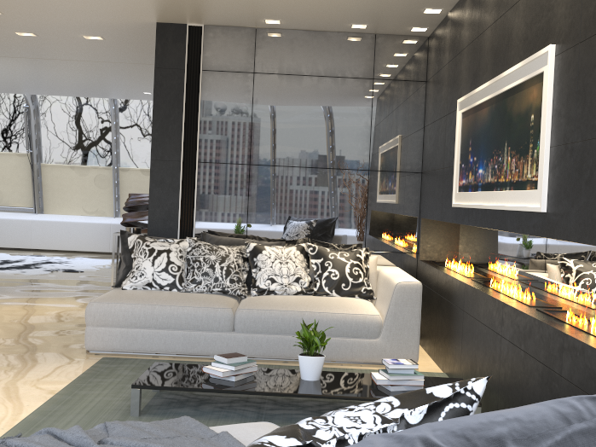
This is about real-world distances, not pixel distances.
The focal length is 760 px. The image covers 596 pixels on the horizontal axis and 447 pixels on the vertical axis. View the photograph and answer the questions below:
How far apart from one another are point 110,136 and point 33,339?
9.04 meters

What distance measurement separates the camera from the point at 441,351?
596cm

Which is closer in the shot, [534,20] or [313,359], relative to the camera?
[534,20]

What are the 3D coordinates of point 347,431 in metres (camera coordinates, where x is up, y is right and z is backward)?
(-0.38, 0.09, -1.40)

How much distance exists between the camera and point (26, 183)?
1515 cm

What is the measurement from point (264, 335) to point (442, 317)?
1.41 meters

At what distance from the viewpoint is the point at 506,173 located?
14.1 ft

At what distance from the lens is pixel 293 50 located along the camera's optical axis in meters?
7.22

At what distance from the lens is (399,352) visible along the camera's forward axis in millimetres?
5909

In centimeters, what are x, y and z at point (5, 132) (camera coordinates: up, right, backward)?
(178, -573, -1490)

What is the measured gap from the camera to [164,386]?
14.1 ft

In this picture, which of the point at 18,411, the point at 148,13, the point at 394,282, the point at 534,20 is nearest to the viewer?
the point at 534,20

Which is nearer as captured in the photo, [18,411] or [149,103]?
[18,411]

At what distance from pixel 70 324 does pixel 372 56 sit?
3.83 metres

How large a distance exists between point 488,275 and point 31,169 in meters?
11.4

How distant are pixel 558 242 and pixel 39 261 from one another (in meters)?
10.3

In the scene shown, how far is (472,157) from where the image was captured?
203 inches

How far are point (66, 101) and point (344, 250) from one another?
31.3 feet

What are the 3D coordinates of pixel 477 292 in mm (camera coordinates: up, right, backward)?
(-444, 1164, -4878)

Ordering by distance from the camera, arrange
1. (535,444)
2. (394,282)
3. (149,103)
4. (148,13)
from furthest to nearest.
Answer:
(149,103), (148,13), (394,282), (535,444)

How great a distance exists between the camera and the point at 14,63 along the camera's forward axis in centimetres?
1011

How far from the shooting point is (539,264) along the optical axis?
4.83 m

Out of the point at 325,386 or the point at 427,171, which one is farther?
the point at 427,171
